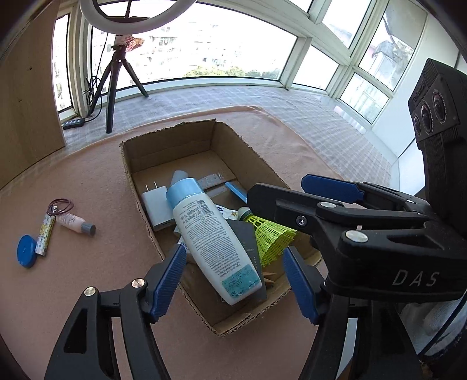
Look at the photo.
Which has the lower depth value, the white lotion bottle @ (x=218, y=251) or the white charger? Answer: the white lotion bottle
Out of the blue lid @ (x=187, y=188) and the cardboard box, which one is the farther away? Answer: the cardboard box
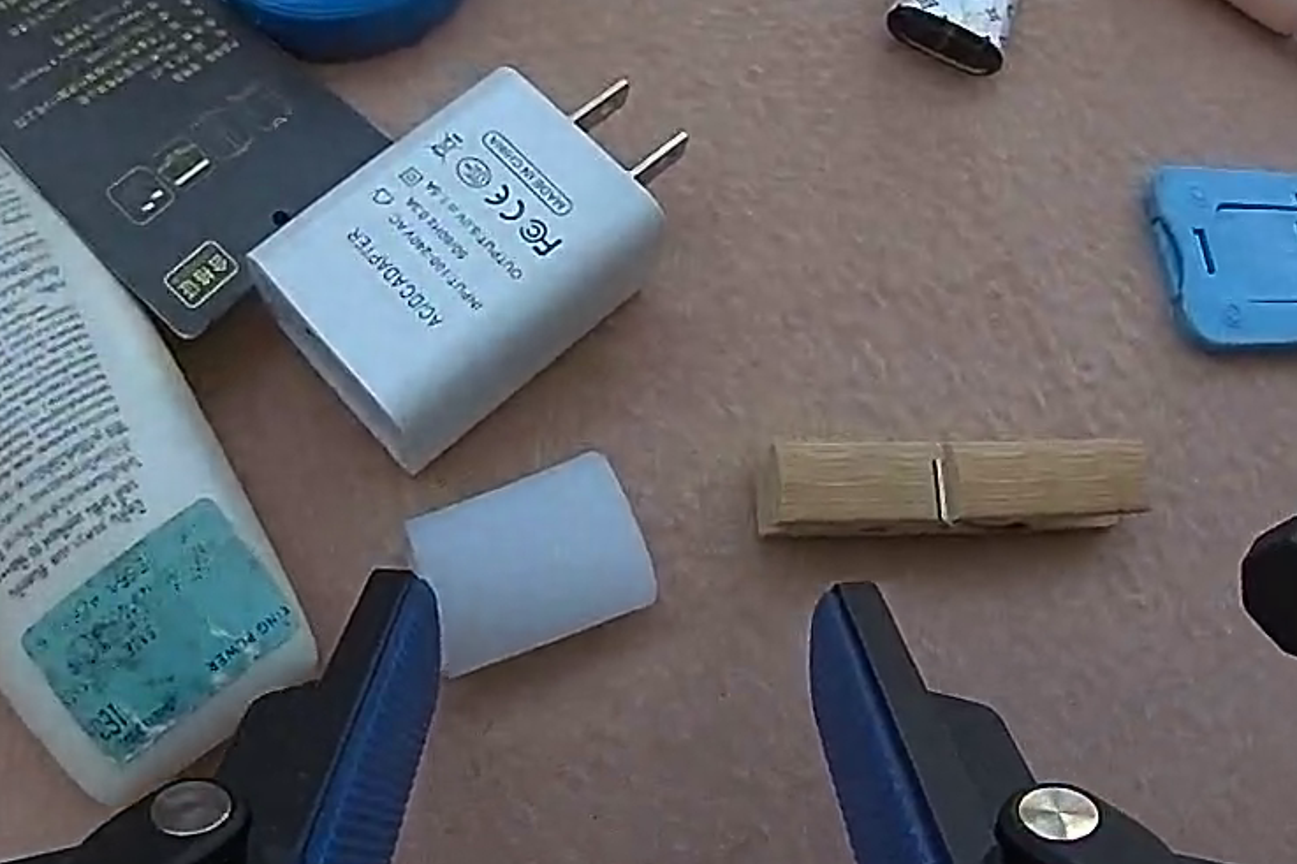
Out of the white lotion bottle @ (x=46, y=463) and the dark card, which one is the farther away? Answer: the dark card
